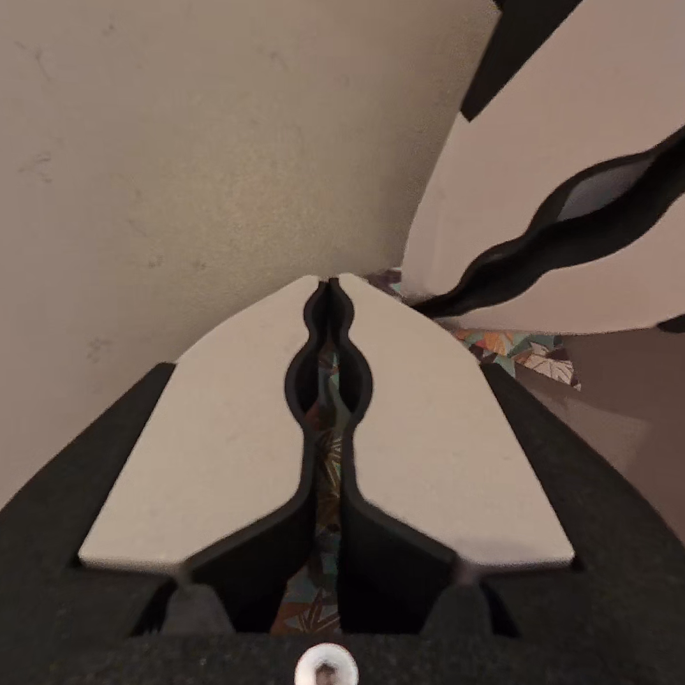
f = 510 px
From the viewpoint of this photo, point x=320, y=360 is 14.4 cm away.
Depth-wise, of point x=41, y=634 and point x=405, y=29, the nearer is point x=41, y=634.
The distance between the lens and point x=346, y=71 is 15.3 cm.
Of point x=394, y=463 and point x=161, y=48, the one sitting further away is point x=161, y=48.
